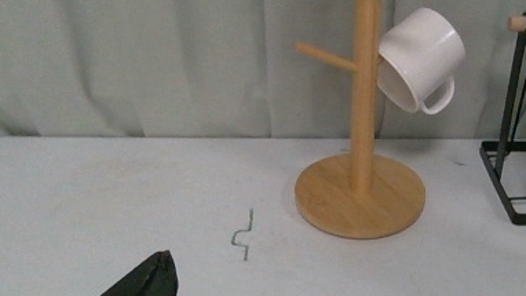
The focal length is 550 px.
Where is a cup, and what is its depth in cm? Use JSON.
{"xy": [420, 51], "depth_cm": 46.4}
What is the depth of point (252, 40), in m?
0.545
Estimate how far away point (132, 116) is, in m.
0.611
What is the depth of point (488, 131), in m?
0.632
